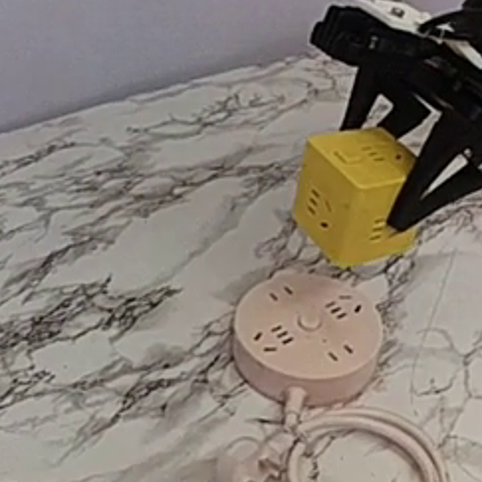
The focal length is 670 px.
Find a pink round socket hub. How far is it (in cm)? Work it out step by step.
Pixel: (304, 328)
Opposite edges: (235, 329), (380, 349)
Apparent size = √((380 − 235)² + (349 − 329)²) = 146 px
True size ≈ 9.6 cm
Distance = focal length × true size ÷ apparent size = 670 × 9.6 ÷ 146 = 44.1 cm
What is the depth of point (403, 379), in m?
0.448
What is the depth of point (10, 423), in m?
0.388
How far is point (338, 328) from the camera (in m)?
0.442
